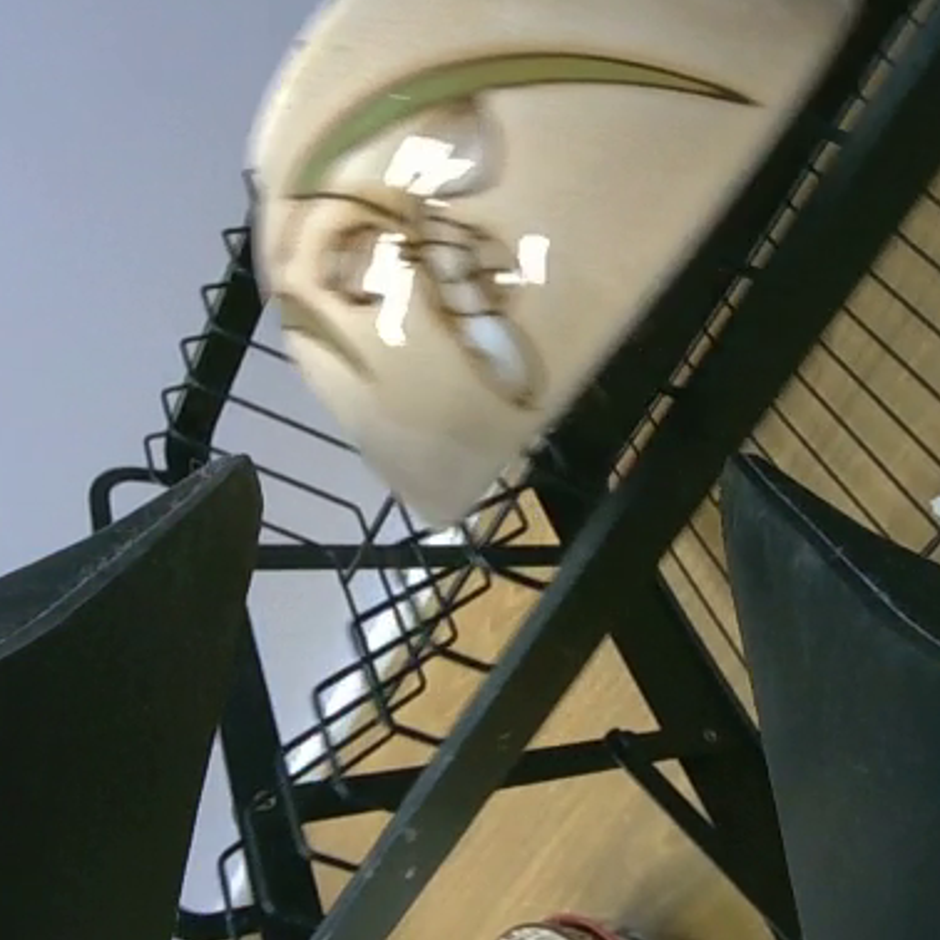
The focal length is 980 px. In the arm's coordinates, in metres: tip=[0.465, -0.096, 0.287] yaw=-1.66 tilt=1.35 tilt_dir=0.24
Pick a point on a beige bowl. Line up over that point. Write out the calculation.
Beige bowl: at (538, 88)
Spot straight below the gripper: (486, 482)
Error right in the picture ≈ 0.038 m
Error up in the picture ≈ 0.043 m
Picture right, in the arm's axes = (cos(yaw), sin(yaw)) = (cos(-1.66), sin(-1.66)) = (-0.089, -0.996)
Picture up, in the arm's axes = (-sin(yaw), cos(yaw)) = (0.996, -0.089)
Move = error right × picture right + error up × picture up = 0.038 × (-0.089, -0.996) + 0.043 × (0.996, -0.089) = (0.039, -0.042) m
New position = tip + move = (0.465, -0.096) + (0.039, -0.042) = (0.504, -0.138) m
Distance to move = √(0.039² + (-0.042)²) = 0.057 m
Lined up to begin with (within 0.02 m)? 0.057 ≥ 0.02, so no
